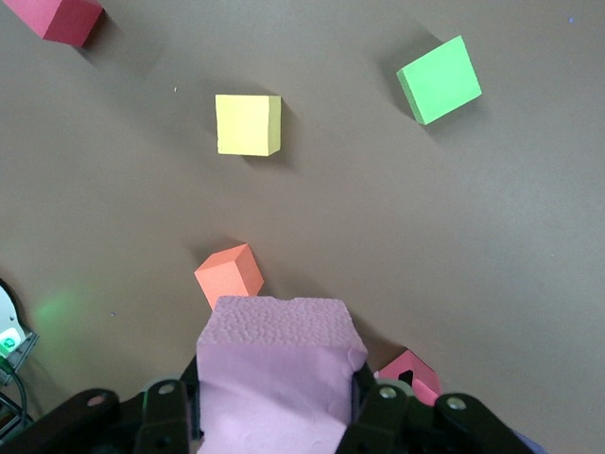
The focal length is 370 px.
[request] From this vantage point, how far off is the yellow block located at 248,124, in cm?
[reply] 40cm
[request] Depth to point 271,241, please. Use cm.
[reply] 50cm
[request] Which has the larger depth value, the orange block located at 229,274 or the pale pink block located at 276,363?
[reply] The orange block
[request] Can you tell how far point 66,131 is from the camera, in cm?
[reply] 50cm
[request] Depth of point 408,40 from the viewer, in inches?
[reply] 16in
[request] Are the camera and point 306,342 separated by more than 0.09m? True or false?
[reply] True
